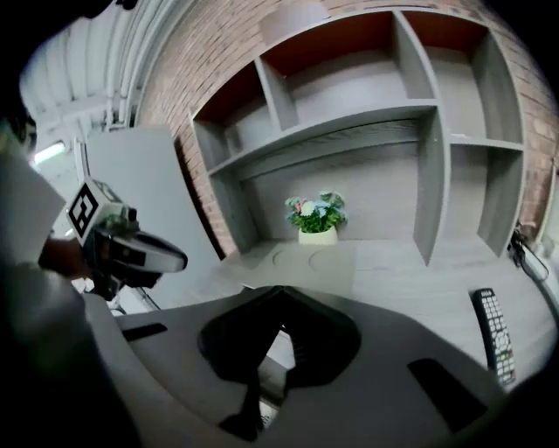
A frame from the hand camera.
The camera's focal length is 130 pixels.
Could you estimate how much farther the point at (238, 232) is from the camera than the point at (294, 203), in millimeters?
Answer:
133 mm.
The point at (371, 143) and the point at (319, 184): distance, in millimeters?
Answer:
185 mm.
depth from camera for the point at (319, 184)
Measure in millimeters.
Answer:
390 mm.
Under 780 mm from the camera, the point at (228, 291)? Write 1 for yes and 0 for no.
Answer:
1
